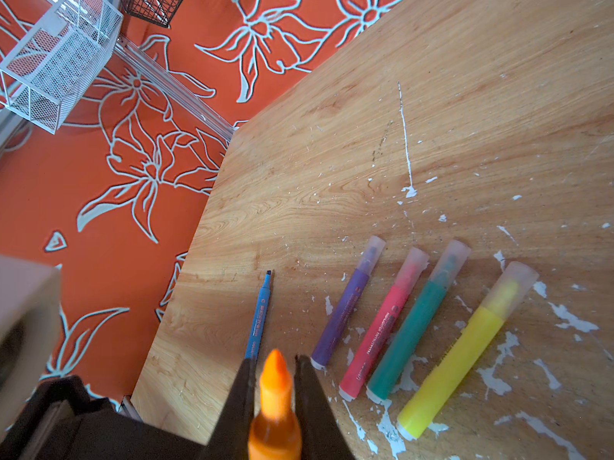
Q1. Which side of the blue pen near (257, 326), left or right as the camera sees it, would you poke so that it slides farther from the purple pen near (359, 278)?
A1. right

Q2. Imagine arms parked at each side of the frame. Which arm, left or right, would need to stretch more to reach the yellow pen near (518, 278)?
A2. left

Q3. If you extend the line from the blue pen near (257, 326) through the yellow pen near (518, 278) beyond the yellow pen near (518, 278), does it keep heading right or left horizontally?
A3. right

Q4. If the camera moved only as far as the yellow pen near (518, 278) is away, would it still fall short of the purple pen near (359, 278)?
A4. yes

Q5. First claim: the yellow pen near (518, 278) is closer to the camera than the purple pen near (359, 278). Second claim: the purple pen near (359, 278) is closer to the camera than the yellow pen near (518, 278). Which should be accepted, the second claim or the first claim?
A5. the first claim

